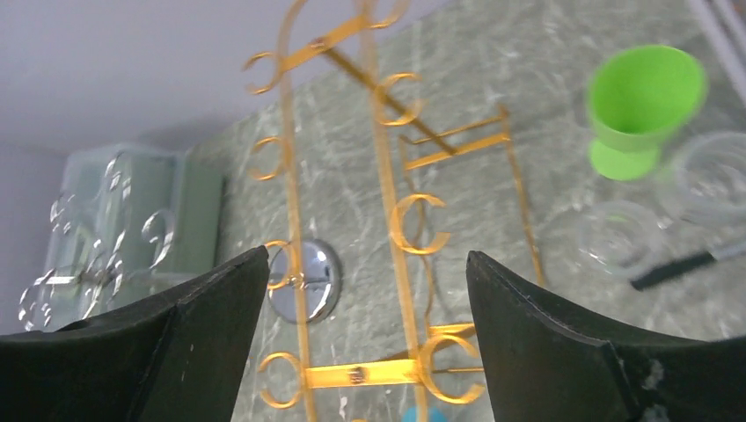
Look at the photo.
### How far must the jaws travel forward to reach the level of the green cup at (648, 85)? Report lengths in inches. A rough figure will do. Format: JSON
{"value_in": 9}

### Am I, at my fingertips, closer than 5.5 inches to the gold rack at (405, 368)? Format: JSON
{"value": true}

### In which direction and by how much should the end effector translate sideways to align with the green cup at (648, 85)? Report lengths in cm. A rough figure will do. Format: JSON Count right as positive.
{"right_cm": 26}

